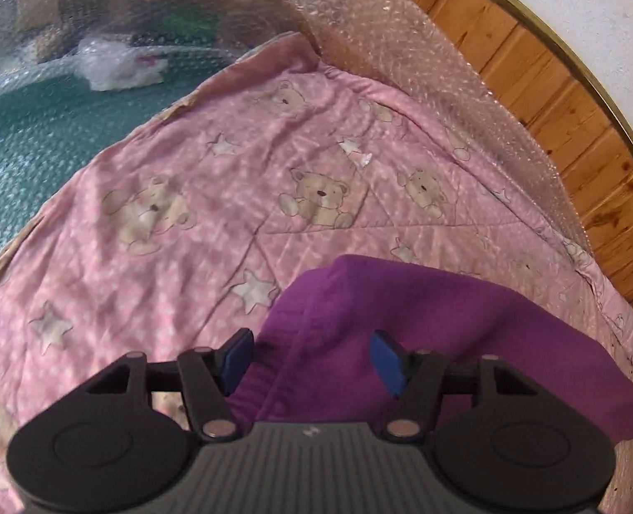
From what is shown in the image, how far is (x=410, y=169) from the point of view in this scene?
0.307m

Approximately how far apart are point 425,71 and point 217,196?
0.696ft

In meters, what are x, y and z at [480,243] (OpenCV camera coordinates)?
(0.174, -0.015, 0.296)

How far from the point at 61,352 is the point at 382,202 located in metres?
0.265

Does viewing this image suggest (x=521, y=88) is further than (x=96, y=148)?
Yes

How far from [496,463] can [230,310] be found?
156 mm

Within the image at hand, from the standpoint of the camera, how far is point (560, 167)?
1.040 feet

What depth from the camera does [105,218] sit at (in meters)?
0.165

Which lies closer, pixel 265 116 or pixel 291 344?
pixel 291 344

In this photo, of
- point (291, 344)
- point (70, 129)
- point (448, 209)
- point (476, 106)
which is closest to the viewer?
point (291, 344)

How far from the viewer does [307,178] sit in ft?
0.811

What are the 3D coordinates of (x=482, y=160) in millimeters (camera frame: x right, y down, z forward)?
(199, -117, 322)

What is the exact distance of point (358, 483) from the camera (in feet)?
0.142

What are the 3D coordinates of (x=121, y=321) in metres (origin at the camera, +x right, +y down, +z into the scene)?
(-0.107, 0.035, 0.143)

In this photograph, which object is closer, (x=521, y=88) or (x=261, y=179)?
(x=261, y=179)

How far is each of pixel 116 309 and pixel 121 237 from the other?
0.155 feet

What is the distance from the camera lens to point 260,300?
0.184 m

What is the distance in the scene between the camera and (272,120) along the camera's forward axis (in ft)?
0.876

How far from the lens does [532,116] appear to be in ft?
0.950

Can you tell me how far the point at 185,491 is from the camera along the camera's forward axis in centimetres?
3.8

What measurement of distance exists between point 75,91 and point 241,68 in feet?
0.600

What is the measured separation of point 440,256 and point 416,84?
0.162 m

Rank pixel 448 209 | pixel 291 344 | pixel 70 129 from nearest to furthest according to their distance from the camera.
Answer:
pixel 291 344 → pixel 70 129 → pixel 448 209
